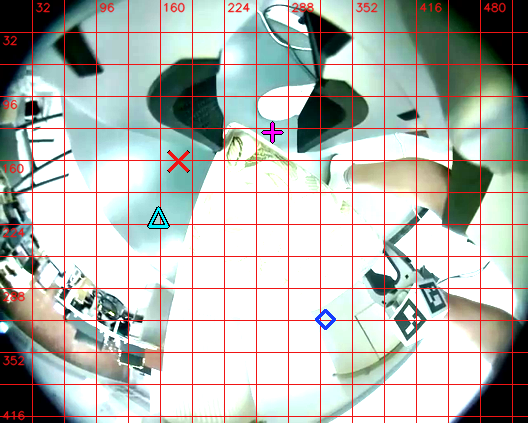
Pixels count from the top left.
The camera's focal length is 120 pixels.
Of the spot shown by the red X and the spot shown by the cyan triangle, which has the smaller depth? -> the spot shown by the red X
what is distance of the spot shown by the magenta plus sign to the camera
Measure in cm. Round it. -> 41 centimeters
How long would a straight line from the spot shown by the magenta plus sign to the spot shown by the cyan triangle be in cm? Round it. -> 61 centimeters
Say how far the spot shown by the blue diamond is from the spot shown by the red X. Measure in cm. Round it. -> 89 centimeters
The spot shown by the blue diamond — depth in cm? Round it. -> 41 centimeters
